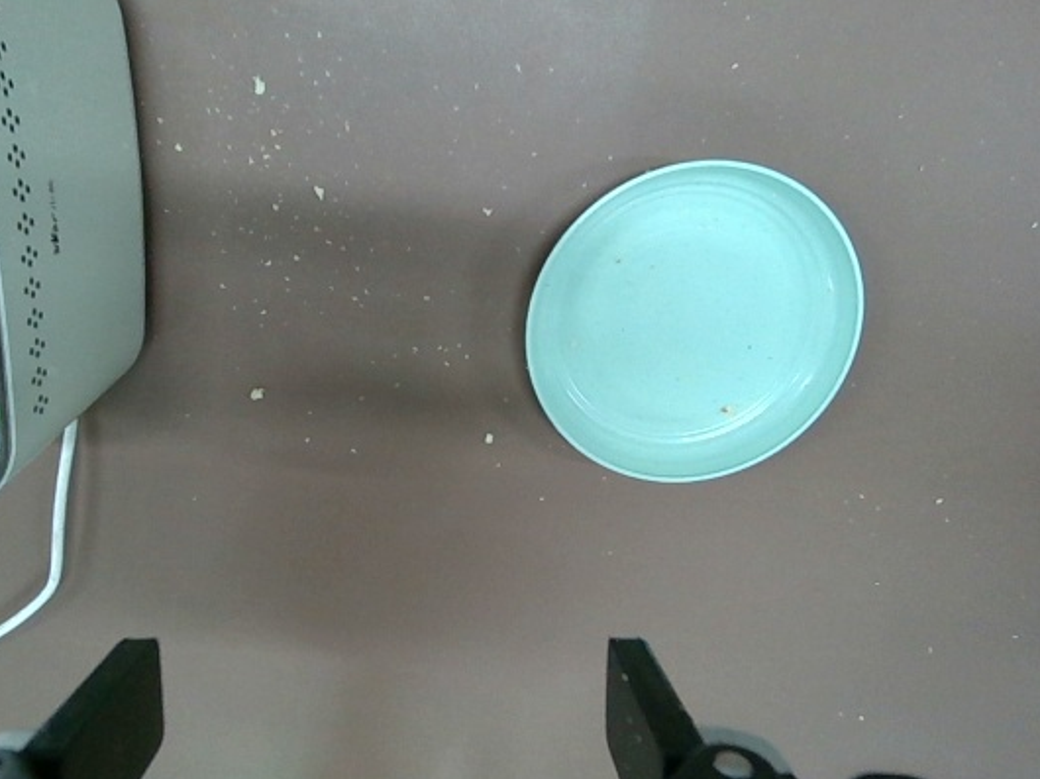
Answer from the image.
width of the crumb-dotted blue plate?
Answer:
~20.1 centimetres
Give me the depth of the crumb-dotted blue plate.
Answer:
~46.5 centimetres
